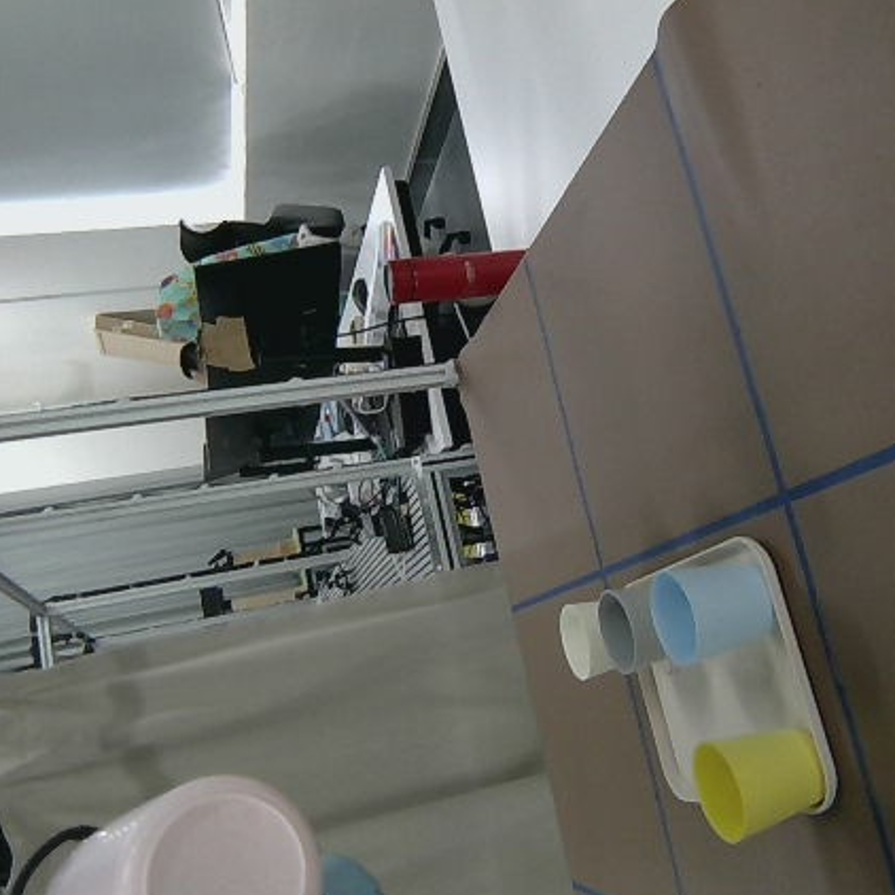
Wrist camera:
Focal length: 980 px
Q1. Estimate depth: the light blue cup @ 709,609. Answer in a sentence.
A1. From the lens, the light blue cup @ 709,609 is about 29 inches away.

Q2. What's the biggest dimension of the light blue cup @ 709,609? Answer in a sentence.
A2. The maximum extent of the light blue cup @ 709,609 is roughly 4 inches.

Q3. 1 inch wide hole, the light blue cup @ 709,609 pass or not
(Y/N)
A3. N.

